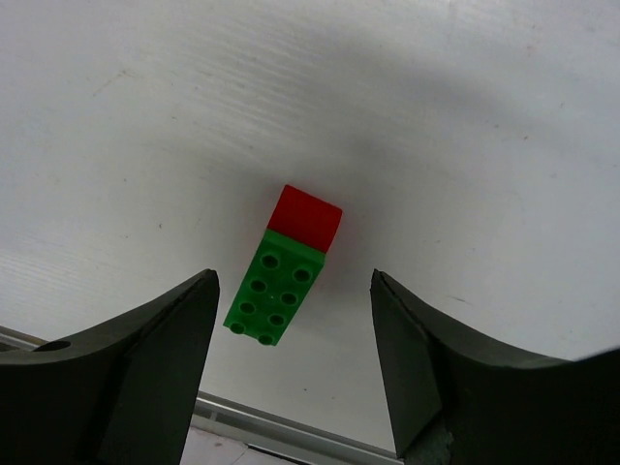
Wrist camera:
[INFO] finger-to-dark green brick gap (mm): 31
[INFO] lateral gap from the jaws to the red lego (mm; positive means right): 3
